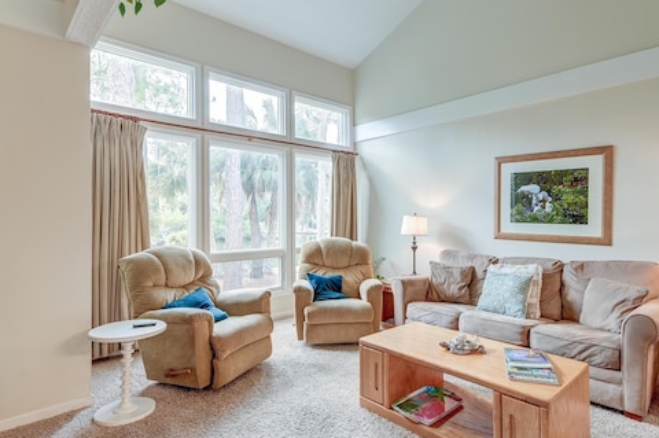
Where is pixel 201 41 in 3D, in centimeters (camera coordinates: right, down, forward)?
(-140, -197, 441)

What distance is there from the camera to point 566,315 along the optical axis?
3230 millimetres

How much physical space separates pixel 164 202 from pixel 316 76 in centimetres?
264

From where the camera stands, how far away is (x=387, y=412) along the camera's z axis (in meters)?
2.49

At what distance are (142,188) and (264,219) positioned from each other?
151 cm

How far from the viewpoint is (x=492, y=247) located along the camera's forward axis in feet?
13.7

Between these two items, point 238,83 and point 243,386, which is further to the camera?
point 238,83

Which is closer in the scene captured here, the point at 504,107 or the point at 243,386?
the point at 243,386

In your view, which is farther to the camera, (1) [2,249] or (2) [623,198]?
(2) [623,198]

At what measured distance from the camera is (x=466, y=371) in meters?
2.10

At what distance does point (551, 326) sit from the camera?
2850 mm

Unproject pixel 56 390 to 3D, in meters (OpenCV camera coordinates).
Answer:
(-1.77, 1.12, 2.76)

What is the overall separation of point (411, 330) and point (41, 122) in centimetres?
286

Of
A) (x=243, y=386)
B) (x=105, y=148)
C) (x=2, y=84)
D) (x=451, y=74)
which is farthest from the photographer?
(x=451, y=74)

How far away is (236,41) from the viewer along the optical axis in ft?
15.3

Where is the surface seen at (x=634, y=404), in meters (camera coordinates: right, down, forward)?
(1.94, 1.18, 2.31)

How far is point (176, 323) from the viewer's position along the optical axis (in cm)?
291

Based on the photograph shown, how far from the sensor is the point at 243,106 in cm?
479

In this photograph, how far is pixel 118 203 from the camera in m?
3.79

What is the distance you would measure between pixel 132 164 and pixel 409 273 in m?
3.41

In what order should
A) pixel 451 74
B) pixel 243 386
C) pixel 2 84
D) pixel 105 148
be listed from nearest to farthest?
pixel 2 84, pixel 243 386, pixel 105 148, pixel 451 74

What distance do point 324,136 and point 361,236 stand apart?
1573mm

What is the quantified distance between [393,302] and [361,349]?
1.95 meters
